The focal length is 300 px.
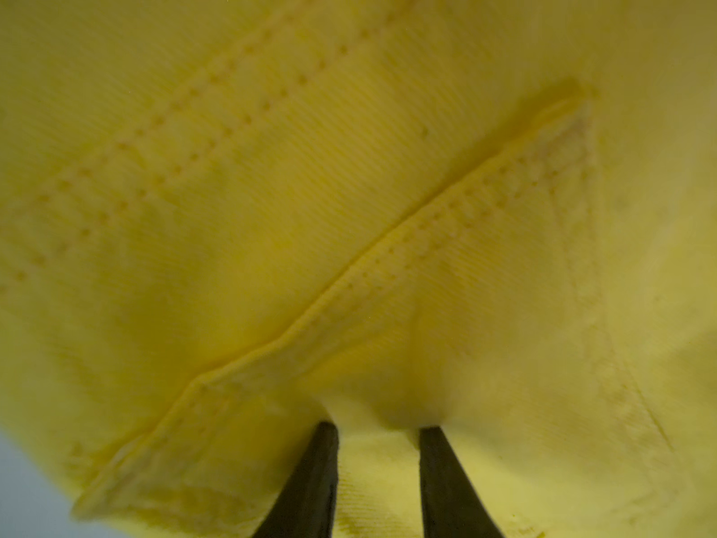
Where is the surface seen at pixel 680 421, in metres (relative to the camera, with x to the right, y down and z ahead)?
(0.104, 0.046, 0.090)

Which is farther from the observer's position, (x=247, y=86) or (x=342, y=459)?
(x=342, y=459)

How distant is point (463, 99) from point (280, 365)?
75 millimetres

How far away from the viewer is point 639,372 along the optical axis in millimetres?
85

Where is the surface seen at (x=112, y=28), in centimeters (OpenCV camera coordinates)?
(-4.6, -4.2, 5.9)

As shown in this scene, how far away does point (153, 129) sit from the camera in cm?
6.4

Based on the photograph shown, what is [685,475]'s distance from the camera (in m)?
0.096

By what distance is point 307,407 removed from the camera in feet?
0.285

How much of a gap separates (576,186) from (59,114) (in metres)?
0.111

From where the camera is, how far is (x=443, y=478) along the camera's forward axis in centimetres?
6.9

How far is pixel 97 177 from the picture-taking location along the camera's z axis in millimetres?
65

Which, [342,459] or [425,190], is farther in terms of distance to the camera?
[342,459]

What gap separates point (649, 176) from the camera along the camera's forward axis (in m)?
0.069

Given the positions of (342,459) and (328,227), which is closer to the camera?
(328,227)

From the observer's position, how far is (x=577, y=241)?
7.3cm

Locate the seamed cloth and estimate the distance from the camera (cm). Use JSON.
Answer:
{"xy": [276, 210], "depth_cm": 7.1}

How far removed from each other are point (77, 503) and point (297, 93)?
0.120 m

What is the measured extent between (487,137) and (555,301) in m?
0.046
